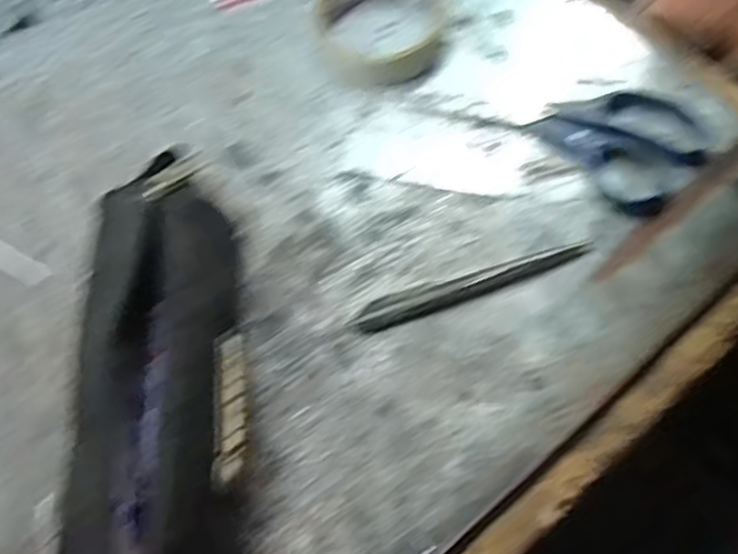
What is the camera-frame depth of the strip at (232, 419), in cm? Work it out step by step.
Edges: (233, 331), (229, 484)
Actual size across the view ≈ 7.1 cm
Apparent size = √((233 - 229)² + (484 - 331)²) = 153 px
Focal length ≈ 690 px
Distance = focal length × actual size / apparent size = 690 × 7.1 / 153 = 32.0 cm
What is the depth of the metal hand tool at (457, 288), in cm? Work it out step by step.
Edges: (351, 323), (590, 244)
Actual size across the view ≈ 13.6 cm
Apparent size = √((590 - 351)² + (323 - 244)²) = 252 px
Distance = focal length × actual size / apparent size = 690 × 13.6 / 252 = 37.2 cm
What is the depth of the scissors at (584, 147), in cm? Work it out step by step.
Edges: (483, 122), (709, 155)
Actual size across the view ≈ 13.5 cm
Apparent size = √((709 - 483)² + (155 - 122)²) = 228 px
Distance = focal length × actual size / apparent size = 690 × 13.5 / 228 = 40.9 cm
